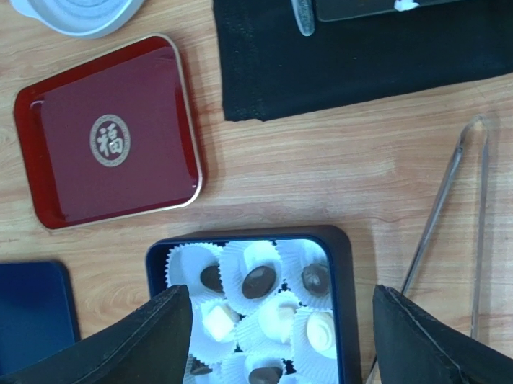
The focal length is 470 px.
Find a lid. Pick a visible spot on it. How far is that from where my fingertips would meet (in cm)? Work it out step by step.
Where the fingertips would meet: at (279, 291), depth ≈ 14.9 cm
Lid: at (102, 116), depth ≈ 50.2 cm
Forward = object depth − fingertip depth = 50.2 − 14.9 = 35.3 cm
Right of the fingertips ≈ -19.3 cm
Down from the fingertips ≈ -14.9 cm
Straight-line distance = √(forward² + right² + down²) = √(35.3² + (-19.3)² + (-14.9)²) = 42.9 cm
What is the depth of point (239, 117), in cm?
42.5
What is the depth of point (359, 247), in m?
0.41
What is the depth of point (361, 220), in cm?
40.7
